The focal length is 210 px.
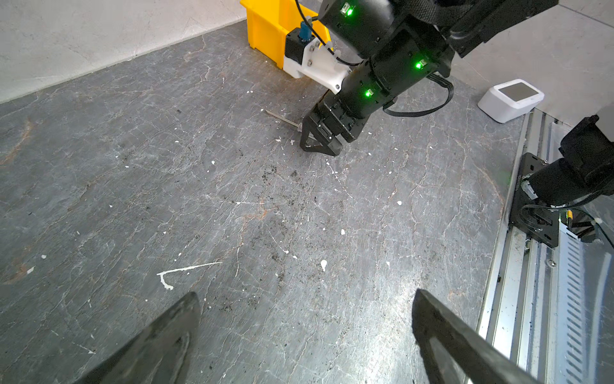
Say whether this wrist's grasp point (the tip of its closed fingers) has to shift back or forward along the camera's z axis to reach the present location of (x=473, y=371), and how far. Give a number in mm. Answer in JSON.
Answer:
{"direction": "back", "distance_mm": 32}

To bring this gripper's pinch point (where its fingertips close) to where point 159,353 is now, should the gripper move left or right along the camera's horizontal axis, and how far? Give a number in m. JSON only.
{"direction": "left", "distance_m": 0.047}

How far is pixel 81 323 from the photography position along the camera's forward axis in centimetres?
21.8

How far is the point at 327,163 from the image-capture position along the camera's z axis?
1.226 ft

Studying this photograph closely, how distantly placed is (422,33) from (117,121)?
1.468ft

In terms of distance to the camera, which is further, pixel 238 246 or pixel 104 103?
pixel 104 103

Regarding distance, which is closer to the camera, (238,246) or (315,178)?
(238,246)

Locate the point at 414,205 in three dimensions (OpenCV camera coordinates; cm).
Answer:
(17.9, 3.3, 35.6)

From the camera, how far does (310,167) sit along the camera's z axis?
36.4 cm

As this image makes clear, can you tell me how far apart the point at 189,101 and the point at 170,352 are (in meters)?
0.417

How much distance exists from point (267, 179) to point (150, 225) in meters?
0.162

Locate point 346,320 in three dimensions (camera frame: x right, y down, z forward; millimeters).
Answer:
(47, 151, 256)

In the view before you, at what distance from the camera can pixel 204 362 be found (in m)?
0.218

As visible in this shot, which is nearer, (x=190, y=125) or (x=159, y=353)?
(x=159, y=353)

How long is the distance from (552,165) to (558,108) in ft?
1.074

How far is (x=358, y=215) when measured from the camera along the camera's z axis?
0.331 m

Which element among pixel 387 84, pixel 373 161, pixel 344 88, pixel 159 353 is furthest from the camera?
pixel 373 161

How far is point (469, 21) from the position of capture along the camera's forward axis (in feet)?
0.574

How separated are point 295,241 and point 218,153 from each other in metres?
0.184

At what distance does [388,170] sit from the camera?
386mm

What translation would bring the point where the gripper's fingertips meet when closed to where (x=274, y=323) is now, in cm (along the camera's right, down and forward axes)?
(-3.5, 9.7, 14.9)

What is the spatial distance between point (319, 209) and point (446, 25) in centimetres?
23.8

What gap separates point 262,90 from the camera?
447mm

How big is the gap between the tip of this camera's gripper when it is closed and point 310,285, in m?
0.188

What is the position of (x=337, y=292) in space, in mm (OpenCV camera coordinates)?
(38, 127, 270)

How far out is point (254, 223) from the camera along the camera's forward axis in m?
0.300

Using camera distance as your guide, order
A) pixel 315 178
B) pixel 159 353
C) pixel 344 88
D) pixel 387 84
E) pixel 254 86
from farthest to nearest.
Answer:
pixel 254 86 > pixel 315 178 > pixel 344 88 > pixel 387 84 > pixel 159 353
